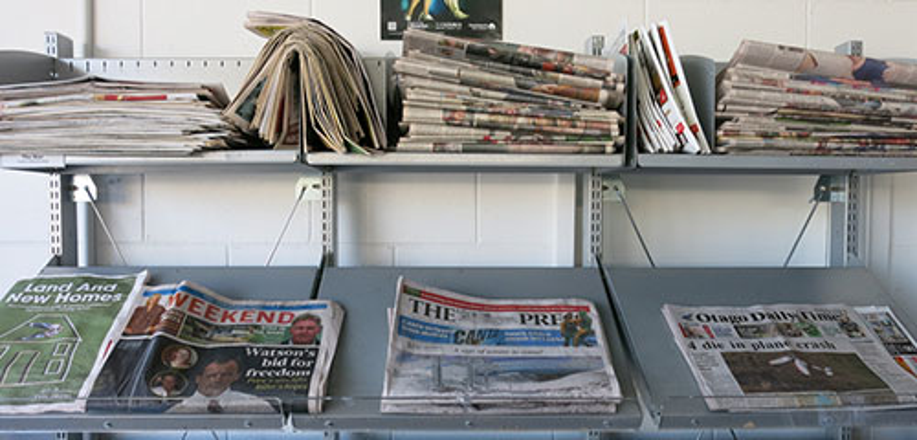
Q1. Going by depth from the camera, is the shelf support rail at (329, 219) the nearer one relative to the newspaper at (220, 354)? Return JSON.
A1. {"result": false}

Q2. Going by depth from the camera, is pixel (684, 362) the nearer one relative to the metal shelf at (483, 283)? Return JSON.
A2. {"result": true}

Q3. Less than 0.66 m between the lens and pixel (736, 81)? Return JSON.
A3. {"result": false}

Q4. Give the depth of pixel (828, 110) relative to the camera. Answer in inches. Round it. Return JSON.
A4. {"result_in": 40}

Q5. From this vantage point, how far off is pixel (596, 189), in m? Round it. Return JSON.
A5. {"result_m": 1.23}

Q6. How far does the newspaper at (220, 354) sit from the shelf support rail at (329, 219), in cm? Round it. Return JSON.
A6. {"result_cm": 37}

